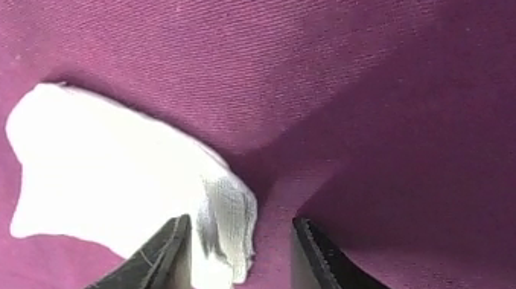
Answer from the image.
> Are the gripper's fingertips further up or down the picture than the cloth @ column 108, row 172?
Down.
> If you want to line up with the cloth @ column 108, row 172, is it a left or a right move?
left
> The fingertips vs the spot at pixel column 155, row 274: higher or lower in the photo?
Higher.
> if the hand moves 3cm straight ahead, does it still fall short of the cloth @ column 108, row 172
Nope.
